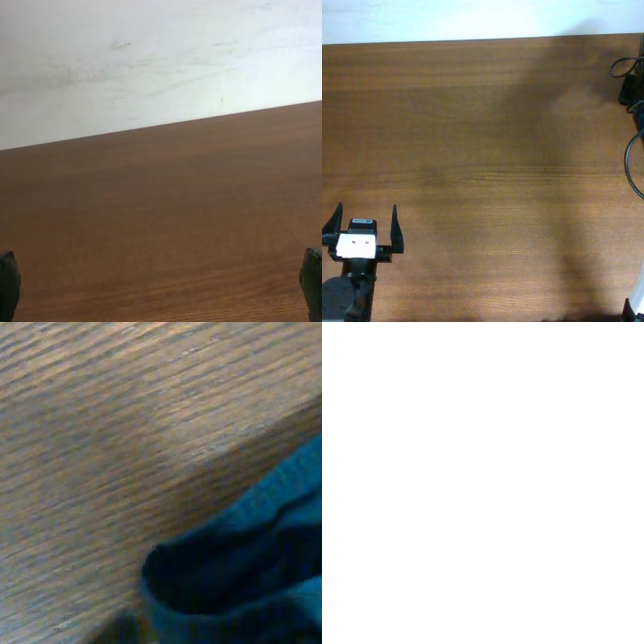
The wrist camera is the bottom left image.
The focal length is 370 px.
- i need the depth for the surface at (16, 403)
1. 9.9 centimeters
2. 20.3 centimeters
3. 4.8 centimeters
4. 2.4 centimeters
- 1
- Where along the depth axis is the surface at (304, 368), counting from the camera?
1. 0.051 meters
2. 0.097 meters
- 2
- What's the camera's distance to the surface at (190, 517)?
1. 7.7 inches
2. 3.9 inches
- 2
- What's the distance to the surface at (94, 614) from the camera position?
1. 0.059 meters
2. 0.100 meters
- 2
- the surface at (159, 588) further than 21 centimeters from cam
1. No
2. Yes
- 1
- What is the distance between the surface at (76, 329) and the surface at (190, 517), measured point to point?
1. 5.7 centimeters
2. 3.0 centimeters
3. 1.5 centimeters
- 1
